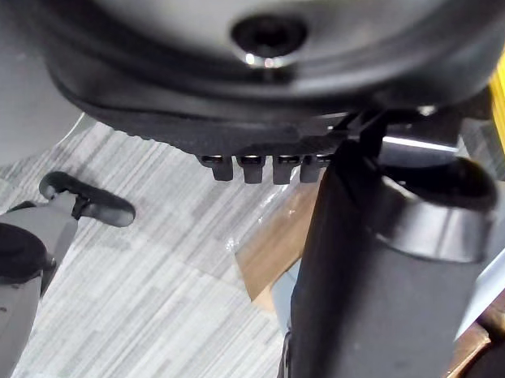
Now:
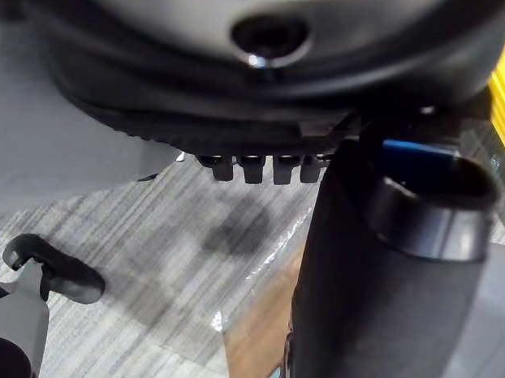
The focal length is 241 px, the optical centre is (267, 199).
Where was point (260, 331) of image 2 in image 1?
[268, 249]
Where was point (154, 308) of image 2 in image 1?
[178, 232]
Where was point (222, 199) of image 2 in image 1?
hidden
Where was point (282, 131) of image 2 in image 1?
on the gripper
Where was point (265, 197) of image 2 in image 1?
hidden
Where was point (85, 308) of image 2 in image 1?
[119, 231]
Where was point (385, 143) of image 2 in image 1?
on the gripper
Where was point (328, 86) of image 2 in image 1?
on the gripper
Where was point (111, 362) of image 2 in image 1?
[143, 274]
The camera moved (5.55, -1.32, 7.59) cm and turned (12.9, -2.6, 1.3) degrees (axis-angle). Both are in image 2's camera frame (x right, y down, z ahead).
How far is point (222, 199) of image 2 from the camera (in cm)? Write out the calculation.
Same point in image 1: hidden, so can't triangulate
Estimated depth ≈ 59.8 cm
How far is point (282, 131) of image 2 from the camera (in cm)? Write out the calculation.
Same point in image 1: it moves with the camera, so can't triangulate
Estimated depth ≈ 6.6 cm
